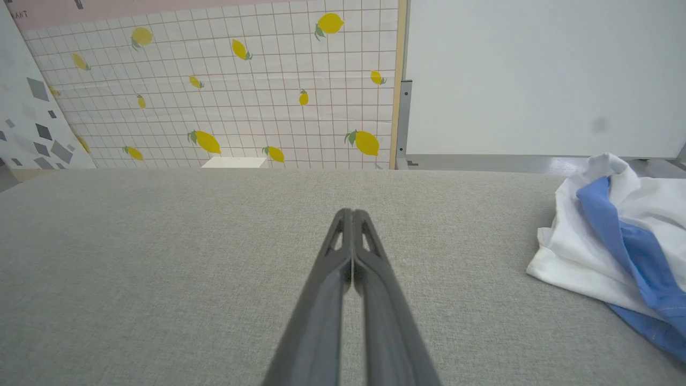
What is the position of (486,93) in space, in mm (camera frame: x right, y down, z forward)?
(508, -355, 939)

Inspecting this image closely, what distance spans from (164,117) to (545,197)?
3.718ft

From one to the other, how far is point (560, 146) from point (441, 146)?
0.446 meters

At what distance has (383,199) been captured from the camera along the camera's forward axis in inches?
13.72

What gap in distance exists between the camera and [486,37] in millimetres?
844

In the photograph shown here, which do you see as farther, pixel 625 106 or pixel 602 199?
pixel 625 106

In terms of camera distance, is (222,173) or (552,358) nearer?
(552,358)

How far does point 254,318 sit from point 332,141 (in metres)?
0.769

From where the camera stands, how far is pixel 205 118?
93.3 centimetres

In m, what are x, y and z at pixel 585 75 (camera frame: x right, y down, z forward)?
(0.816, -0.398, 0.869)

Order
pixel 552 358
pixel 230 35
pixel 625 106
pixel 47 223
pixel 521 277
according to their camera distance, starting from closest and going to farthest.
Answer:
pixel 552 358
pixel 521 277
pixel 47 223
pixel 230 35
pixel 625 106

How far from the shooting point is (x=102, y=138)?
1032 millimetres

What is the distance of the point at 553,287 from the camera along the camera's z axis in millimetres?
227

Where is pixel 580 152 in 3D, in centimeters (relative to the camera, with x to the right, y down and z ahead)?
(92.0, -15.9, 101.2)

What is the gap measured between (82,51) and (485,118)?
1.425 metres

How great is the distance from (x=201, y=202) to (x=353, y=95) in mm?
617

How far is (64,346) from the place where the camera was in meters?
0.197

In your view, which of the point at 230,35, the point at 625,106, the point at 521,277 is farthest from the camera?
the point at 625,106

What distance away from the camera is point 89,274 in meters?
0.254

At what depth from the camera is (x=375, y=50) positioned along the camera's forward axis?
75.6 centimetres

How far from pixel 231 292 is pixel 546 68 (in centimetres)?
112.8

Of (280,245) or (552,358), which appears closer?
(552,358)

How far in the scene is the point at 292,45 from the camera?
2.533 feet
